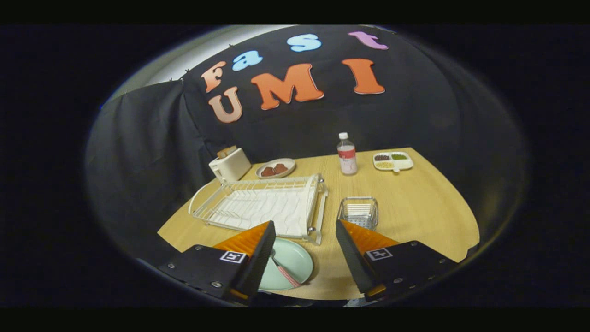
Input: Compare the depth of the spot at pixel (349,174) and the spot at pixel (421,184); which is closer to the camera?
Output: the spot at pixel (421,184)
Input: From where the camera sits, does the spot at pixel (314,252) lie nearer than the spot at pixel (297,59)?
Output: yes
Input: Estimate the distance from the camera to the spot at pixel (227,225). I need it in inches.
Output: 15.9 in
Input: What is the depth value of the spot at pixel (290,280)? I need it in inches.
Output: 9.5 in
